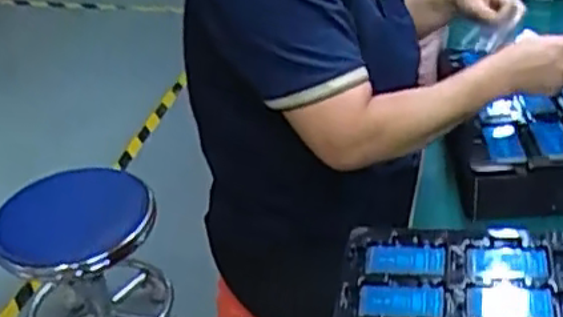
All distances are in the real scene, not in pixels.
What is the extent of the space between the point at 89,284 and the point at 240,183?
82.3 cm

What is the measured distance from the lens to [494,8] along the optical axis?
120.4 cm

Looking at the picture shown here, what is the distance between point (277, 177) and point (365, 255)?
0.232 m

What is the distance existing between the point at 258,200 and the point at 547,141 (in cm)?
39.8

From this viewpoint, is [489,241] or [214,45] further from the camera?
[214,45]

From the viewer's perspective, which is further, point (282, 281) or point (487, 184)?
point (282, 281)

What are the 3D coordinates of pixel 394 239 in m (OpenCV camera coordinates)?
(0.126, 0.089, 0.855)

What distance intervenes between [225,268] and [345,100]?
0.379 m

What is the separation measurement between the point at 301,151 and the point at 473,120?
22.0 cm

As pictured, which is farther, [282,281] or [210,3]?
[282,281]

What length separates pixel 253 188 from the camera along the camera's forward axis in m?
1.084

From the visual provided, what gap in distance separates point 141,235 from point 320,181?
70.5 centimetres

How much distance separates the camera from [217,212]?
3.812 ft

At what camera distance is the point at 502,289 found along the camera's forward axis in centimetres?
76.8

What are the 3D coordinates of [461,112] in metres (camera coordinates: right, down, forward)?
(0.228, -0.059, 0.976)

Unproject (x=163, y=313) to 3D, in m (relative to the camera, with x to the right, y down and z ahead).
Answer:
(-0.260, 0.343, 1.744)

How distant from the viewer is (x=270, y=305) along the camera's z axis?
1.148 metres

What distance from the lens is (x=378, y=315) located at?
76.3 centimetres

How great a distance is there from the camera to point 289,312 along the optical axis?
113.2cm

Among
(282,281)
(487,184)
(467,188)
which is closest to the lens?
(487,184)

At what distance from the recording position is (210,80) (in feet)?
3.452

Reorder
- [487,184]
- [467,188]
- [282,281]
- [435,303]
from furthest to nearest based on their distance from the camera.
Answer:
[282,281] > [467,188] > [487,184] > [435,303]

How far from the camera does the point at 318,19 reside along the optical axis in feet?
3.102
